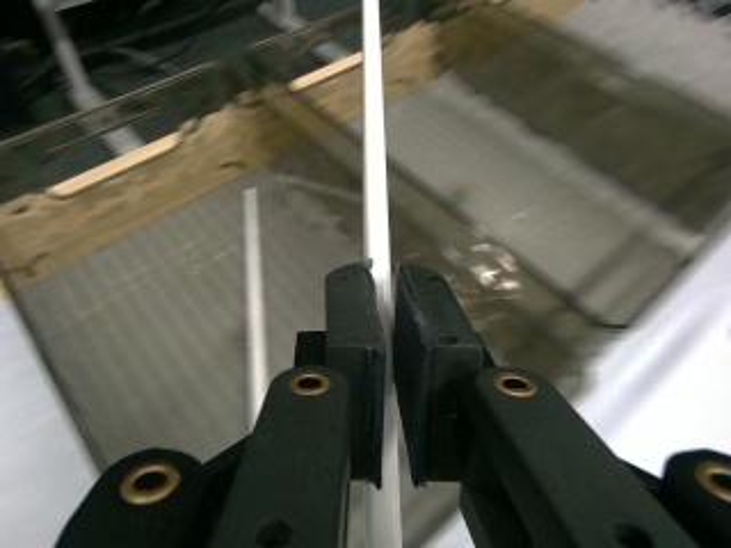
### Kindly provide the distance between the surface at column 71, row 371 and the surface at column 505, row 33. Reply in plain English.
The distance is about 339 millimetres.

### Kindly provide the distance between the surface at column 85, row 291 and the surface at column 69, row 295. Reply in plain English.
The distance is about 9 millimetres.

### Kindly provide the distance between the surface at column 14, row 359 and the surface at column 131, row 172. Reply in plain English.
The distance is about 124 millimetres.

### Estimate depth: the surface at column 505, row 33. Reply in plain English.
The camera is 338 millimetres from the surface at column 505, row 33.

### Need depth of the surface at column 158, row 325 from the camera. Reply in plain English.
265 millimetres.

